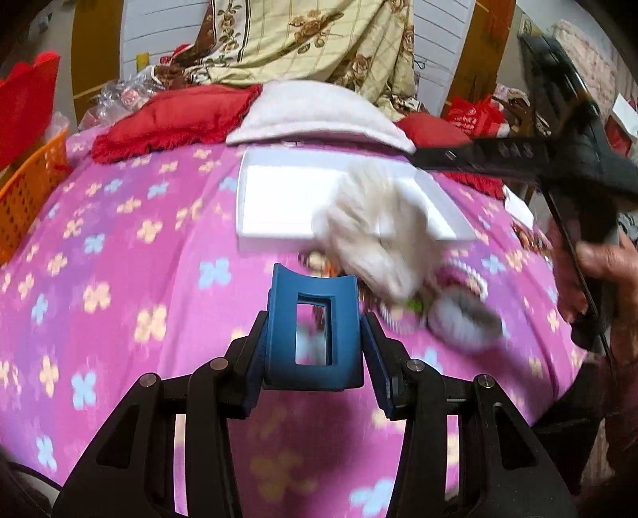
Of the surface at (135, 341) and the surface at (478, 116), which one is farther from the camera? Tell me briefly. The farther one is the surface at (478, 116).
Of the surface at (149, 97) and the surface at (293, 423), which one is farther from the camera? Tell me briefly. The farther one is the surface at (149, 97).
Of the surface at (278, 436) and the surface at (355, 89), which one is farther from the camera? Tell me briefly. The farther one is the surface at (355, 89).
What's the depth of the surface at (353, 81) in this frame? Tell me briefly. Somewhere near 840 mm.
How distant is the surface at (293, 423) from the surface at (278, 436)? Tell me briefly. It comes to 16 mm.
